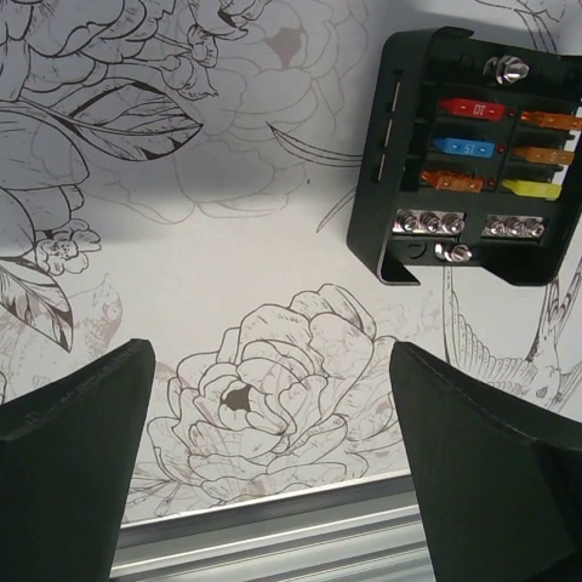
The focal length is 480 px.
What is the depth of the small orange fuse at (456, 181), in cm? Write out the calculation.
Real size ≈ 2.2 cm
Opposite edges: (422, 178), (481, 184)
Size in the image = √((481 - 422)² + (184 - 178)²) = 59 px
Depth = focal length × real size / size in the image = 480 × 2.2 / 59 = 17.9 cm
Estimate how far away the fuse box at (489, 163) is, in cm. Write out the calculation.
Real size ≈ 8.6 cm
Opposite edges: (470, 265), (512, 46)
Size in the image = √((512 - 470)² + (265 - 46)²) = 223 px
Depth = focal length × real size / size in the image = 480 × 8.6 / 223 = 18.5 cm
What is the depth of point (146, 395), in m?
0.142
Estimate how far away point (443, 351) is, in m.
0.249
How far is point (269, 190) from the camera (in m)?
0.188
